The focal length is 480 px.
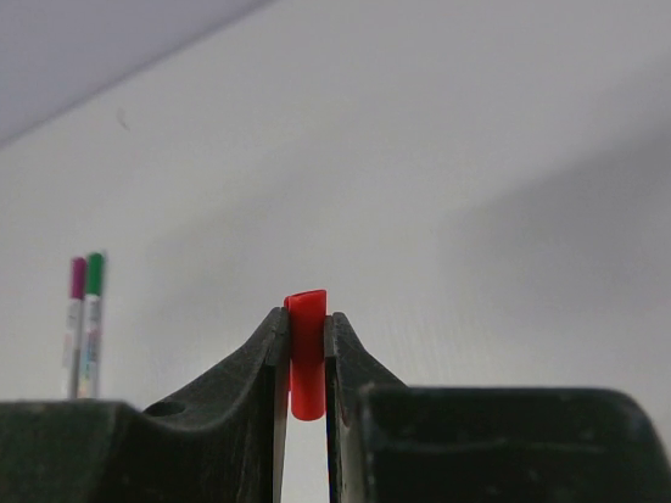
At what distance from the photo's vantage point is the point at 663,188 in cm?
28.1

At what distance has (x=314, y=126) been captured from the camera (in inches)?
15.82

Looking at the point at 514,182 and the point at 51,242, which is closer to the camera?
the point at 514,182

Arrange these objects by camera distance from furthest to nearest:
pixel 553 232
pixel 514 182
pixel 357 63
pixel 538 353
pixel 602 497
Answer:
pixel 357 63 → pixel 514 182 → pixel 553 232 → pixel 538 353 → pixel 602 497

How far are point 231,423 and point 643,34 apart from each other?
37.5 cm

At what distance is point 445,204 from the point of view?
33.1cm

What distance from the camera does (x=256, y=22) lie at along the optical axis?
0.48m

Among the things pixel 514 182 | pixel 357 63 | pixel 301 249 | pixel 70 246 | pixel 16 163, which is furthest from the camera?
pixel 16 163

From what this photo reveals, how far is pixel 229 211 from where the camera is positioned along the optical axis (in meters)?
0.41

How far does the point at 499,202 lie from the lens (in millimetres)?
317

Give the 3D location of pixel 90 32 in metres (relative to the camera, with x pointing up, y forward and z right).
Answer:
(0.222, 0.482, -0.248)

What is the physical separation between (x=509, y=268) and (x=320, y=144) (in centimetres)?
18.1

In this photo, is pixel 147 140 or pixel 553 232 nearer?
pixel 553 232

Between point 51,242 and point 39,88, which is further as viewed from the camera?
point 39,88

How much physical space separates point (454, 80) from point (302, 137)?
12.8 centimetres

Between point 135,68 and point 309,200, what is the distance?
0.988ft

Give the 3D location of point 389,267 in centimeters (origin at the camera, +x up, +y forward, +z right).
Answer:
(-1.1, 33.1, 3.7)

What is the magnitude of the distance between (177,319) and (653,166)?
35.1 cm

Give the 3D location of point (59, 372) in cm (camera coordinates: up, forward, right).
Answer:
(-10.7, 41.7, -24.6)

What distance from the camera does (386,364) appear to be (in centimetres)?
30.8

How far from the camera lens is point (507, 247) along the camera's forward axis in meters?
0.30

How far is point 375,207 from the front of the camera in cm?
35.2

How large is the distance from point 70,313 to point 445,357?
1.119 feet
